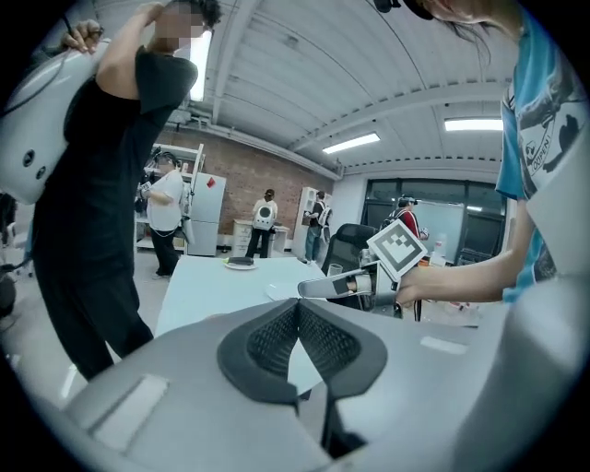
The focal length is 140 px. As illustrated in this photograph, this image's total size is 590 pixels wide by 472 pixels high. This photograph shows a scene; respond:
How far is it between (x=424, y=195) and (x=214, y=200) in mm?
4659

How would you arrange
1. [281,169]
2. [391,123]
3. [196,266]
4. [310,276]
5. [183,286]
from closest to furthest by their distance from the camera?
[183,286] < [196,266] < [310,276] < [391,123] < [281,169]

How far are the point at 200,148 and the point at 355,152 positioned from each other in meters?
3.29

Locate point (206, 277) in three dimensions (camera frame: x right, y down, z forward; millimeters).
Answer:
(-371, 188, 493)

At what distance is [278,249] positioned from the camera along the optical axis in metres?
3.31

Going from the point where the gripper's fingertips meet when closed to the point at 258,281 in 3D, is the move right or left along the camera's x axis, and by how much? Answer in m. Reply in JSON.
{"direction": "left", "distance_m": 0.174}

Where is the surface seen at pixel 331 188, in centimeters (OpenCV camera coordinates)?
(116.3, -144.0, 451.8)

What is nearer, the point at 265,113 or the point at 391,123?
the point at 391,123

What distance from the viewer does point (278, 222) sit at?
368.1 centimetres

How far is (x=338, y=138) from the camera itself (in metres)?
2.58

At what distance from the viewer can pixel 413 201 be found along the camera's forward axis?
1.51 m

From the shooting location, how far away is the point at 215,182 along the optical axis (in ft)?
7.13

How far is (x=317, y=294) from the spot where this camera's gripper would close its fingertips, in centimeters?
10.3

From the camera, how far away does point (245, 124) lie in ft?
8.20

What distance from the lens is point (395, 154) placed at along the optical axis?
2.52m

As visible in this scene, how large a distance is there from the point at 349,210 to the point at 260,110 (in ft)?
11.08

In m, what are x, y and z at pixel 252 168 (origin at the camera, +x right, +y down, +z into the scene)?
(-1.053, -1.478, 3.023)

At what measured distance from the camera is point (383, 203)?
11.391ft

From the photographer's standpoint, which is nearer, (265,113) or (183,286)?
(183,286)

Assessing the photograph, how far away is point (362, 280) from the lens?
0.18 meters

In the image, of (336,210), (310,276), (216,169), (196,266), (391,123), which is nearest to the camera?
(196,266)

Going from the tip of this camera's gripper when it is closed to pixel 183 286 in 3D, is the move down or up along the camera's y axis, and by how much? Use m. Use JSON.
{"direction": "down", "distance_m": 0.141}

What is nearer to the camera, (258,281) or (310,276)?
(258,281)

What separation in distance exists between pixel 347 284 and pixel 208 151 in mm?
3447

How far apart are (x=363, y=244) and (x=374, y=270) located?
90.7 cm

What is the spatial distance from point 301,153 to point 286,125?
3.963 ft

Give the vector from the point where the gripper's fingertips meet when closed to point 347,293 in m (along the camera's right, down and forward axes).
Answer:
(0.064, 0.037, 0.074)
